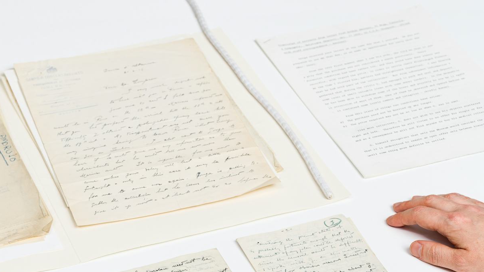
Query: What's the depth of the aged yellowed paper at (142, 130) in this frame (mm)?
Result: 1041 mm, roughly.
Query: Edge to edge, how wide is the aged yellowed paper at (142, 130) (mm)?
Result: The aged yellowed paper at (142, 130): about 191 mm.
